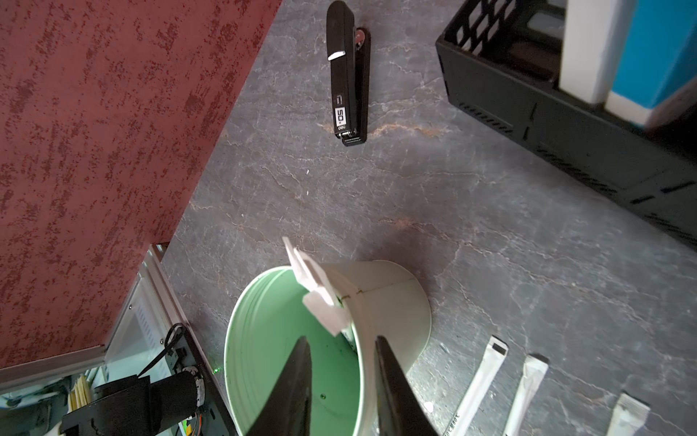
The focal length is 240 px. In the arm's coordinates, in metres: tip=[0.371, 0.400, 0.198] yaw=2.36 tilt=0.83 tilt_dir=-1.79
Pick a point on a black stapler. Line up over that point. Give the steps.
Black stapler: at (347, 40)
Where the gripper would land: (434, 302)
Gap right in the picture: about -0.067 m
Gap up in the picture: about 0.272 m
Picture right, in the arm's axes = (cos(yaw), sin(yaw)) = (cos(2.36), sin(2.36)) = (-0.710, 0.704)
Picture up, in the arm's axes = (-sin(yaw), cos(yaw)) = (-0.704, -0.710)
Move = gap right * picture right + gap up * picture up = -0.067 * (-0.710, 0.704) + 0.272 * (-0.704, -0.710) = (-0.144, -0.240) m
Goal = tip + move = (0.371, 0.400) + (-0.144, -0.240) = (0.227, 0.160) m
Length of the move = sqrt((-0.144)^2 + (-0.240)^2) = 0.280 m
Lined up to begin with (within 0.02 m)? 0.280 >= 0.02, so no
